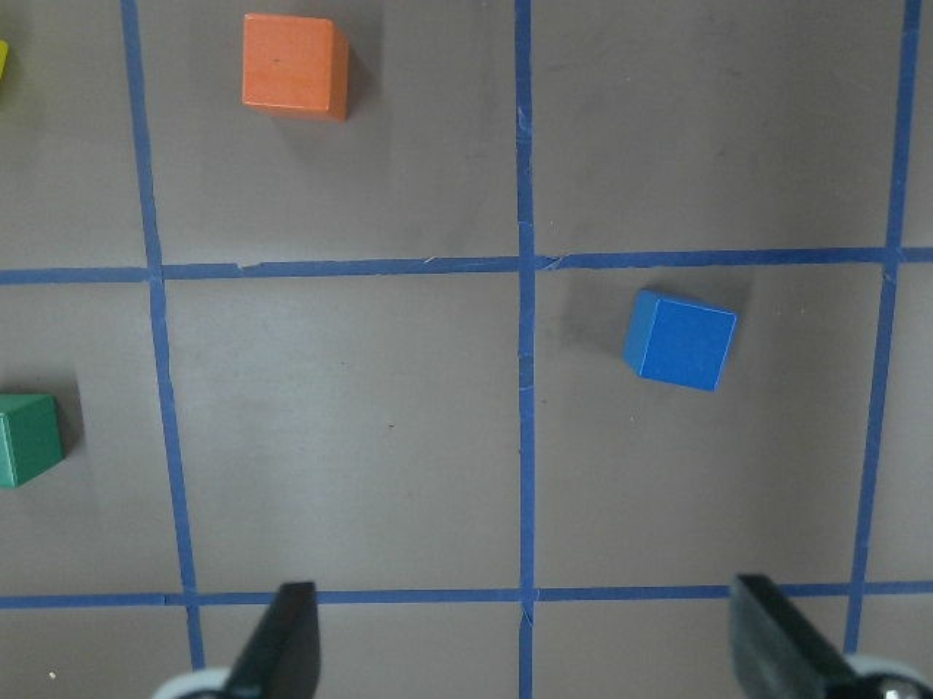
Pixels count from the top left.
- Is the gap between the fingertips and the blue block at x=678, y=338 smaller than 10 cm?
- no
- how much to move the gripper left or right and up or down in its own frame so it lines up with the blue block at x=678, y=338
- 11.0 cm right / 3.7 cm up
